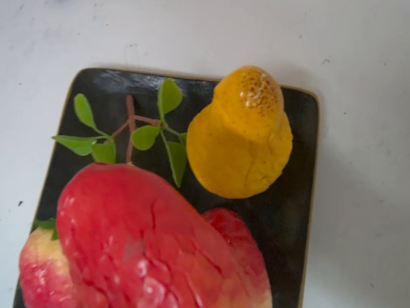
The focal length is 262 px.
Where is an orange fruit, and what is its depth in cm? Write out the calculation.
Location: (239, 135)
Edges: (207, 189), (279, 86)
Size in the image = sqrt((279 - 207)^2 + (189 - 86)^2) = 126 px
Actual size: about 7.1 cm
Depth = focal length * actual size / size in the image = 262 * 7.1 / 126 = 14.8 cm
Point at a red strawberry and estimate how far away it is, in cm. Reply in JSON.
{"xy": [156, 277], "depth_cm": 6.2}
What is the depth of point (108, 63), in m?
0.25
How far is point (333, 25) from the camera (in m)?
0.21
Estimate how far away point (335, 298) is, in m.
0.18
